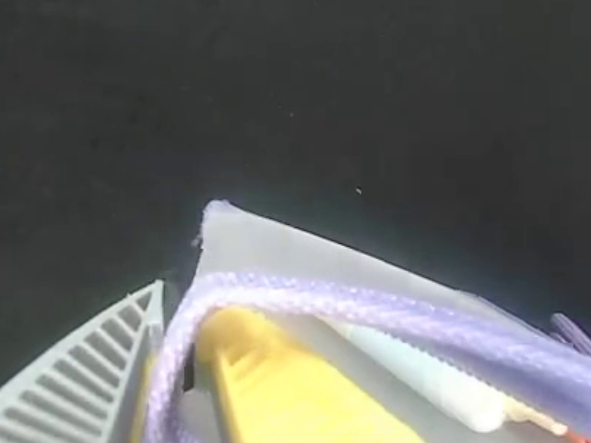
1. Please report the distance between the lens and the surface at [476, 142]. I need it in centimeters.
I'd estimate 32.7 cm.
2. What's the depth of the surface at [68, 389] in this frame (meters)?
Its depth is about 0.100 m.
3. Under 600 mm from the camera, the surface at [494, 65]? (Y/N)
Y
